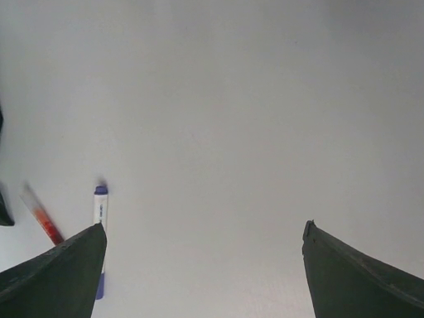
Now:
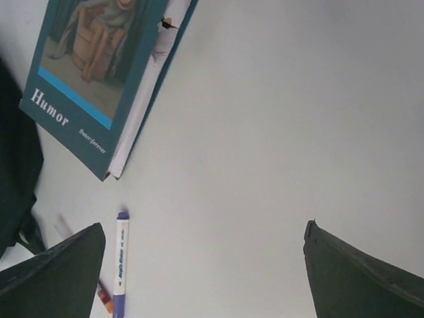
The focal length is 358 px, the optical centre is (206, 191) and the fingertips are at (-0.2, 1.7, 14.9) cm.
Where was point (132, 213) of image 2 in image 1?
[111, 187]
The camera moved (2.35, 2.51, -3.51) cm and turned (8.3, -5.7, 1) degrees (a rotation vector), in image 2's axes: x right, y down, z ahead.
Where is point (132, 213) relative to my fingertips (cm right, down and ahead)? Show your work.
In image 1: (111, 187)
Lens distortion: small
With the camera's turn undone = (111, 187) rotated by (-8.3, 5.7, -1) degrees = (148, 240)
Parallax in y = 240 - 213 = 27 px
Pixels from centre = 240 - 191 = 49 px
Depth = (focal length · move down - pixels from centre · move ahead) / parallax = (358 · 2.51 - 49 · (-3.51)) / 27 = (898.58 - (-171.99)) / 27 = 1070.57 / 27 = 39.7 cm
Right of the camera = (x - centre x) · depth / focal length = (132 - 206) · 39.7 / 358 = -8.2 cm
Down from the camera = (y - centre y) · depth / focal length = (213 - 191) · 39.7 / 358 = 2.4 cm
From the fingertips = (right, down, depth) - fingertips = (-8.2, 2.4, 39.7) - (-0.2, 1.7, 14.9) = (-8.0, 0.7, 24.8) cm
If I closed now, would that point be between the fingertips? no
